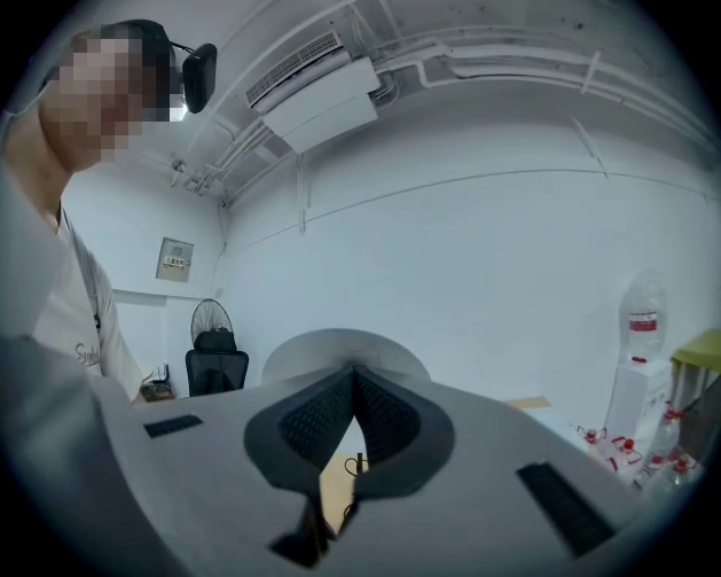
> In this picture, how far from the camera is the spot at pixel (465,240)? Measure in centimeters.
91.2 cm
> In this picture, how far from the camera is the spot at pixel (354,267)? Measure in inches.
47.8 in
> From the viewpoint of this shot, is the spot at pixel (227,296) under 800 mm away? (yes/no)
no
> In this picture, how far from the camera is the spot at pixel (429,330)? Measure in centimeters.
96.1 cm
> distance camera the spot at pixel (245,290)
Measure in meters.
1.813 m
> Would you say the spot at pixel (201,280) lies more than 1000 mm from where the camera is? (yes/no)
yes
